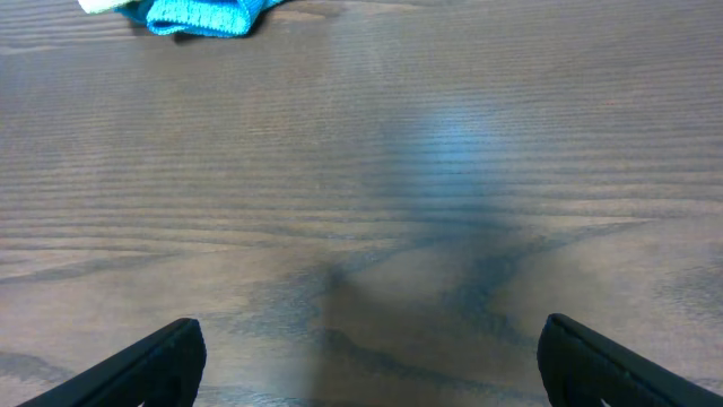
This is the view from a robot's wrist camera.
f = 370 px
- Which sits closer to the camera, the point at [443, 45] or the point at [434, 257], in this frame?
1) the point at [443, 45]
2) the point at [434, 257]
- 2)
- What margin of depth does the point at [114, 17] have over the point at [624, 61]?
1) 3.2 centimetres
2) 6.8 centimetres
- 2)
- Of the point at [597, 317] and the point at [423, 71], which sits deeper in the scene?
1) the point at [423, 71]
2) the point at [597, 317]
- 1)
